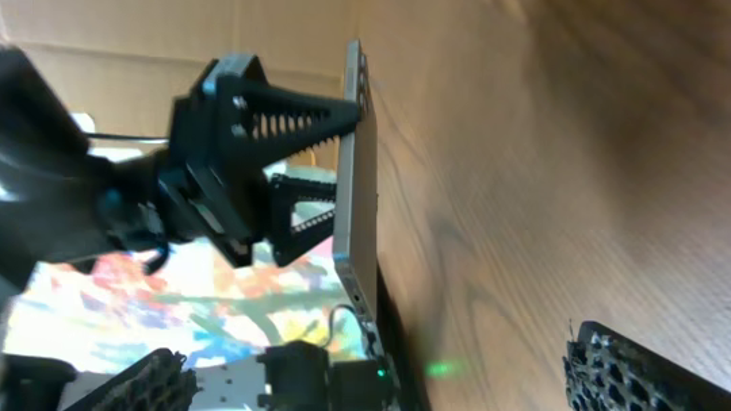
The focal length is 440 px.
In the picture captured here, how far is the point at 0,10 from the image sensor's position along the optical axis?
0.687 m

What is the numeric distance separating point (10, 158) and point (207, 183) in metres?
0.093

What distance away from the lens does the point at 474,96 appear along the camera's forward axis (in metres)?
0.391

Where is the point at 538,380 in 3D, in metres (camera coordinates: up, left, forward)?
(-0.119, -0.117, 0.296)

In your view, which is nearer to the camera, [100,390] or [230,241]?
[100,390]

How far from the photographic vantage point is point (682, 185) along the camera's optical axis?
0.204 m

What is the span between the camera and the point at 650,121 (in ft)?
0.728

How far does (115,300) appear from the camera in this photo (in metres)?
1.127

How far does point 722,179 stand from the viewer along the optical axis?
7.41 inches

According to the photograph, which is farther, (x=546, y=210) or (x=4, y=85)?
(x=546, y=210)

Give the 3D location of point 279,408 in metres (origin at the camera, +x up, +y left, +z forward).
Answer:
(-0.207, 0.088, 0.442)

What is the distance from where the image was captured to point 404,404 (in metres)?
0.476

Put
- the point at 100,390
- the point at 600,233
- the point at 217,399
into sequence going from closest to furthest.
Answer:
1. the point at 100,390
2. the point at 600,233
3. the point at 217,399

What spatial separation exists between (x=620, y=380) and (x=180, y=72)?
0.865 m

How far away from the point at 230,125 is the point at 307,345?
349mm

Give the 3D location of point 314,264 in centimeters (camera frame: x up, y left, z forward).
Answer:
(-16.0, 13.8, 119.1)

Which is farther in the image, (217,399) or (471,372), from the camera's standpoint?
(217,399)

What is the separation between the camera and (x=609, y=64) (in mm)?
248

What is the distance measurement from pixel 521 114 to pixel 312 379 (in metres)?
0.343

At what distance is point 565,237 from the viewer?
0.909 ft

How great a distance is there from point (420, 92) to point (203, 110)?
0.334 metres

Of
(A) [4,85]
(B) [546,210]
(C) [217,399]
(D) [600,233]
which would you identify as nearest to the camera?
(A) [4,85]

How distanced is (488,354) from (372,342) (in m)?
0.227
